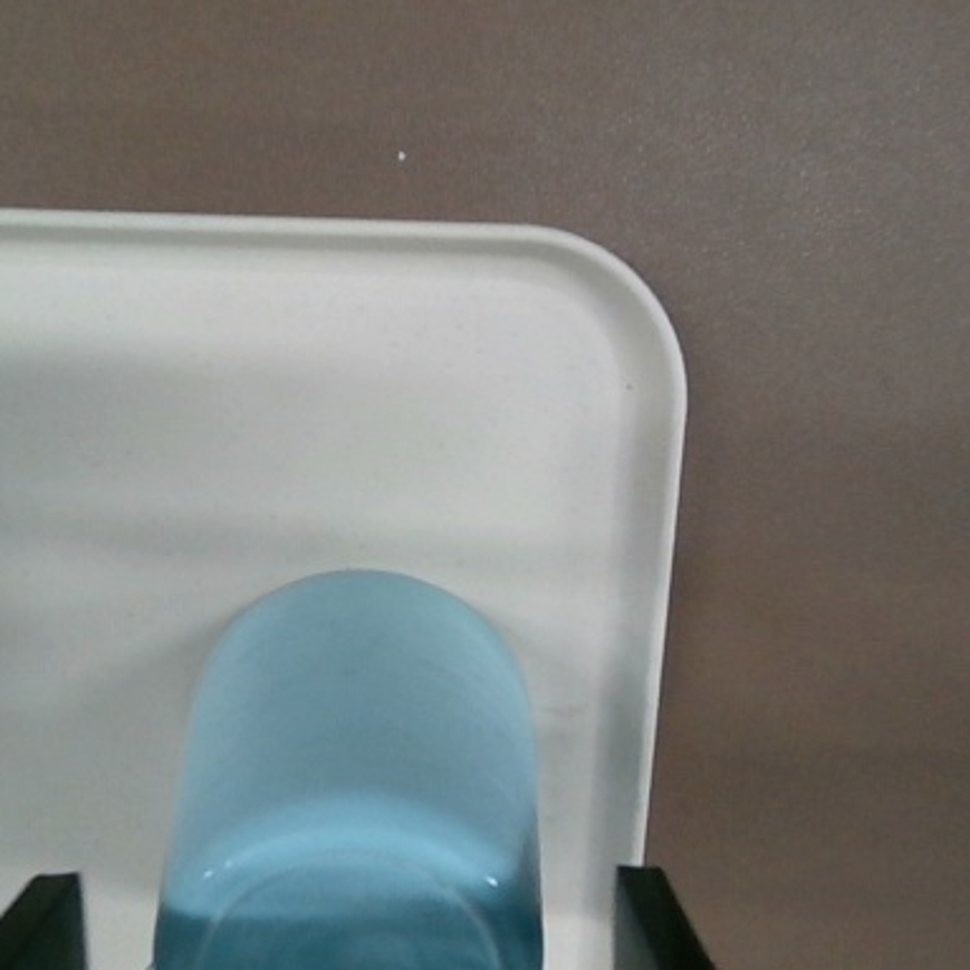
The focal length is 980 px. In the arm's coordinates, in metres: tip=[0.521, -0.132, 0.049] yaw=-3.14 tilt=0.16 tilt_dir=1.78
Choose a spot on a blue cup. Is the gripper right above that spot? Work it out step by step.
Blue cup: at (354, 850)
Where the gripper would land: (353, 896)
Gap right in the image ≈ 0.002 m
Gap up in the image ≈ 0.028 m
Image right, in the arm's axes = (cos(yaw), sin(yaw)) = (cos(-3.14), sin(-3.14)) = (-1.000, -0.002)
Image up, in the arm's axes = (-sin(yaw), cos(yaw)) = (0.002, -1.000)
Move = gap right × image right + gap up × image up = 0.002 × (-1.000, -0.002) + 0.028 × (0.002, -1.000) = (-0.002, -0.028) m
Goal = tip + move = (0.521, -0.132) + (-0.002, -0.028) = (0.519, -0.160) m
Distance to move = √((-0.002)² + (-0.028)²) = 0.028 m
Lined up (within 0.02 m)? 0.028 ≥ 0.02, so no
